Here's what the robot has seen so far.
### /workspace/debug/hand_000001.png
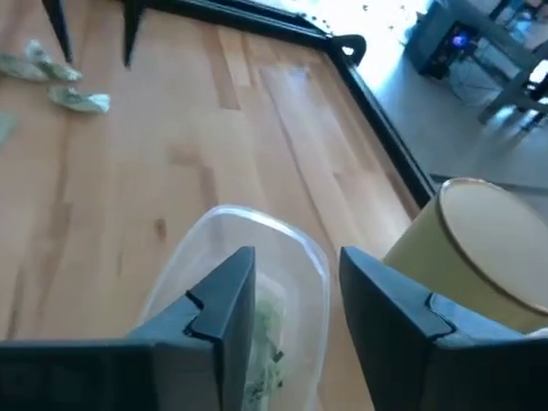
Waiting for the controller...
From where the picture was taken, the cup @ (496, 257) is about 19.7 cm away.
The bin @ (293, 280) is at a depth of 27.7 cm.
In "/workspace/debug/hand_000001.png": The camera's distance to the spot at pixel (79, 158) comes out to 29.0 cm.
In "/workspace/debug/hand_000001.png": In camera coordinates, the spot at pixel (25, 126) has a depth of 29.1 cm.
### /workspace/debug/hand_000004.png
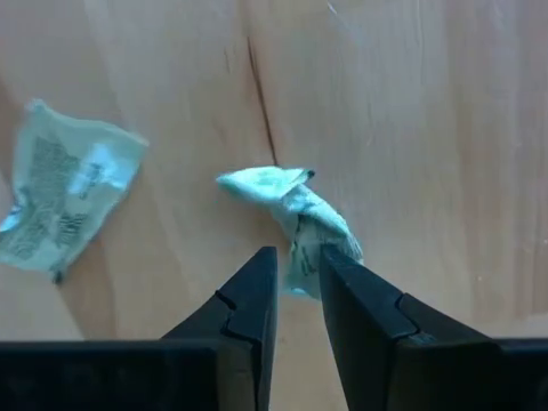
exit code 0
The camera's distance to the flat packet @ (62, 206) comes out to 11.0 cm.
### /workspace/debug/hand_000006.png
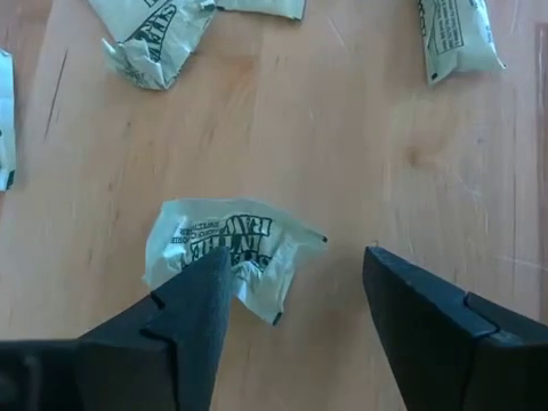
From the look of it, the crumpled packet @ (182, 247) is 11.1 cm from the camera.
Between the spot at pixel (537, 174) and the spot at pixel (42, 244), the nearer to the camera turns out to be the spot at pixel (537, 174).
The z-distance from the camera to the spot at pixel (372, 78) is 12.0 cm.
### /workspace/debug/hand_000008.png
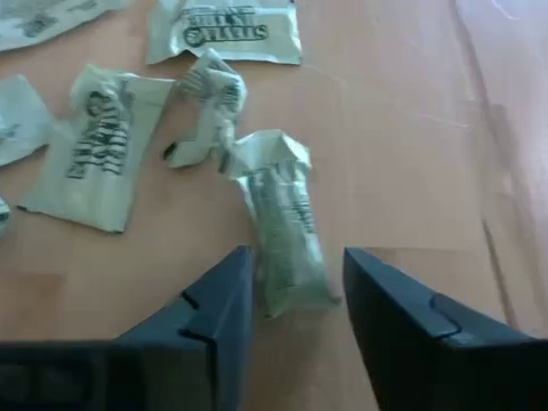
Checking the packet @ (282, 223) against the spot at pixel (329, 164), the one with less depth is the packet @ (282, 223).
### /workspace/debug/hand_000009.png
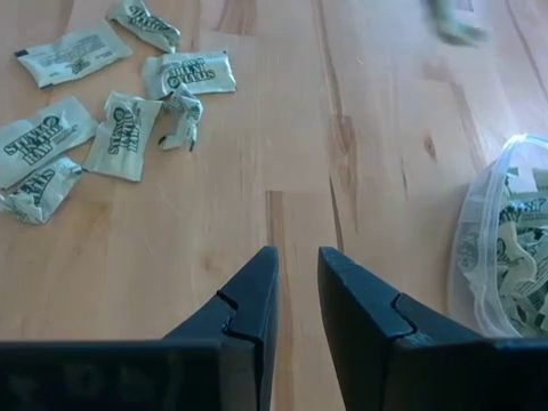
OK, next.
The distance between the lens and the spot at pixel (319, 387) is 19.2 cm.
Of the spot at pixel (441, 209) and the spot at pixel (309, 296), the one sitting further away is the spot at pixel (441, 209).
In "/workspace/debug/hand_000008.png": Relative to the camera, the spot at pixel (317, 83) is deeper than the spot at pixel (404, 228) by 2.0 cm.
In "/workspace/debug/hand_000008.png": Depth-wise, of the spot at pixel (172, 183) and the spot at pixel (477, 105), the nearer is the spot at pixel (172, 183).
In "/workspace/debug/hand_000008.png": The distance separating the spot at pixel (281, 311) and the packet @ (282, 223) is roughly 2.5 cm.
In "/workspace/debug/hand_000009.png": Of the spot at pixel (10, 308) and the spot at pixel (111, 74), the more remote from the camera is the spot at pixel (111, 74).
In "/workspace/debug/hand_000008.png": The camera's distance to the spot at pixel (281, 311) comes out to 10.2 cm.
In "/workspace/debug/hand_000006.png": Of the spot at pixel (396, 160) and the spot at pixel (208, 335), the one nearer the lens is the spot at pixel (208, 335).
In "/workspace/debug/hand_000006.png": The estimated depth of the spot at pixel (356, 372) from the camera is 10.5 cm.
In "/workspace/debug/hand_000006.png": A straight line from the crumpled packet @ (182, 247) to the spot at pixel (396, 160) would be 7.0 cm long.
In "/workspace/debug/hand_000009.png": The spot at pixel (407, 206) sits 25.1 cm from the camera.
